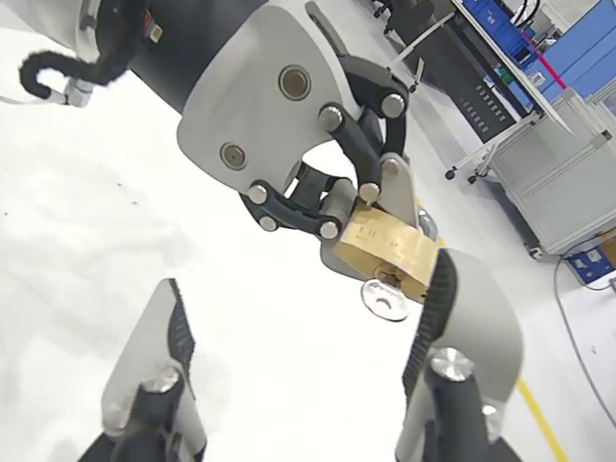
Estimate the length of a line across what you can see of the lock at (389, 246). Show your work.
Physical size ≈ 2.7 cm
Endpoints: (376, 277), (401, 221)
Apparent size = √((401 - 376)² + (277 - 221)²) = 61 px
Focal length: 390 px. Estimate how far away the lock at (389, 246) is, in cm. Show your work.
Depth = focal length · physical size / apparent size = 390 · 2.7 / 61 = 17.3 cm
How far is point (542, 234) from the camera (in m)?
2.92
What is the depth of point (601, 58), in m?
5.84
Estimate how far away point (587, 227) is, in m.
2.71
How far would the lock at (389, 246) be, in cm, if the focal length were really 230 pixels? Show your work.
Depth = focal length · physical size / apparent size = 230 · 2.7 / 61 = 10.2 cm
